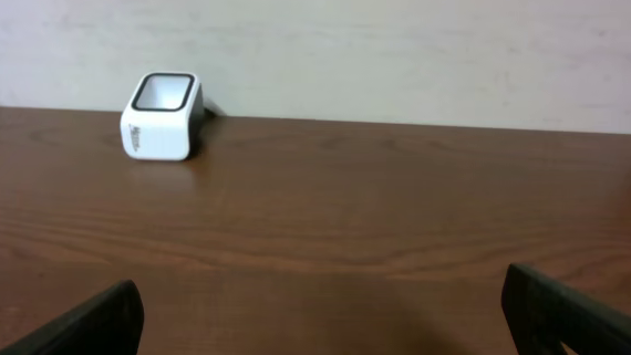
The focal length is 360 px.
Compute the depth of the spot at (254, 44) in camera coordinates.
55.0 centimeters
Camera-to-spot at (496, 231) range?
38.1 centimeters
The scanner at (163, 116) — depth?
45.2 centimeters
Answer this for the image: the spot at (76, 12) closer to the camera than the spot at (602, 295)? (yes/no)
no
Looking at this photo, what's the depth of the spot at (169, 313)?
27.7 centimeters
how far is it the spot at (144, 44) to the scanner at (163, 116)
18.5 centimeters
